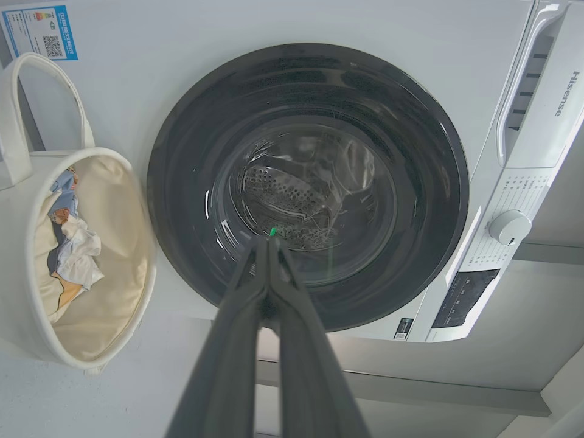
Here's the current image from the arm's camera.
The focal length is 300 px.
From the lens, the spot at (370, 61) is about 341 mm away.
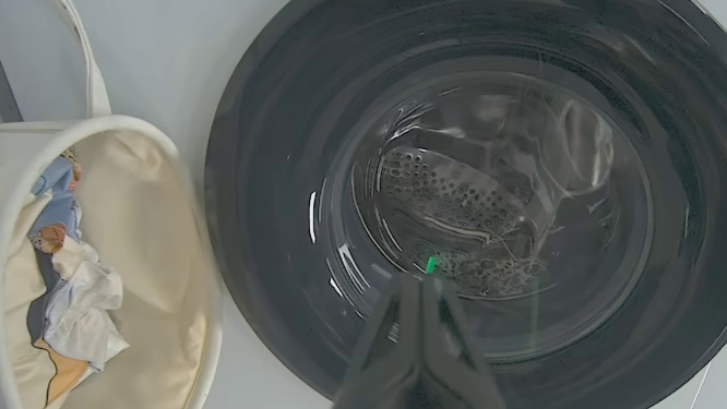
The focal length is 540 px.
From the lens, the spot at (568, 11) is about 356 mm away.
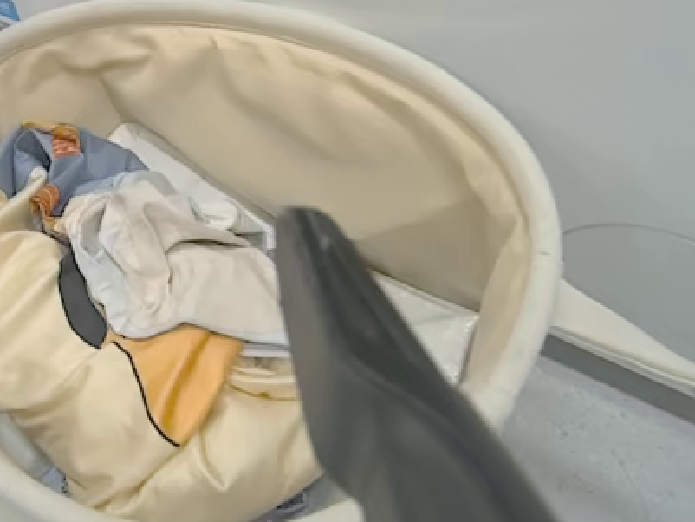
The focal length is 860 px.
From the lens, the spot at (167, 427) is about 347 mm away.
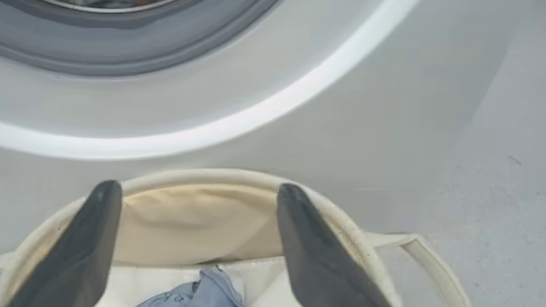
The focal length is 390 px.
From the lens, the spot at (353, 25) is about 318 mm away.
